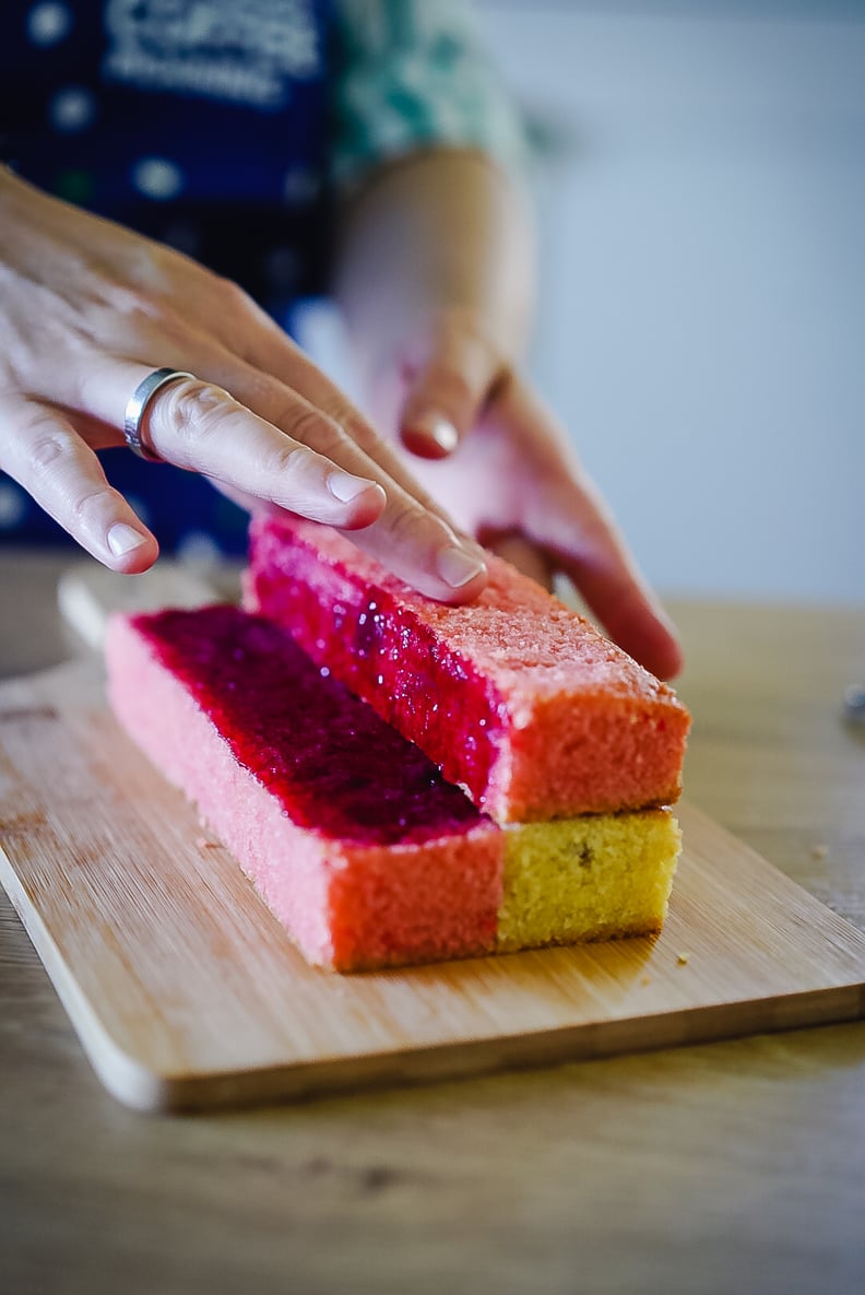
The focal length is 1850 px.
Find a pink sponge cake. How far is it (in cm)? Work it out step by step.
Location: (363, 810)
Endpoints: (110, 673), (658, 930)
Size in pixels = √((658 - 110)² + (930 - 673)²) = 605 px
Physical size ≈ 12.2 cm
Depth = focal length · physical size / size in pixels = 1850 · 12.2 / 605 = 37.3 cm
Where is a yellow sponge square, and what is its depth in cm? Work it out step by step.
Location: (587, 879)
Endpoints: (499, 911), (680, 847)
Size in pixels = √((680 - 499)² + (911 - 847)²) = 192 px
Physical size ≈ 3.9 cm
Depth = focal length · physical size / size in pixels = 1850 · 3.9 / 192 = 37.6 cm
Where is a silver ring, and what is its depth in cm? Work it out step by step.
Location: (141, 405)
Endpoints: (132, 449), (161, 369)
Size in pixels = √((161 - 132)² + (449 - 369)²) = 85 px
Physical size ≈ 1.9 cm
Depth = focal length · physical size / size in pixels = 1850 · 1.9 / 85 = 41.4 cm
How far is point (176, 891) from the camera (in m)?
0.383
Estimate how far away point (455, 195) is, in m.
0.624
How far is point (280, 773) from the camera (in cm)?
38.2
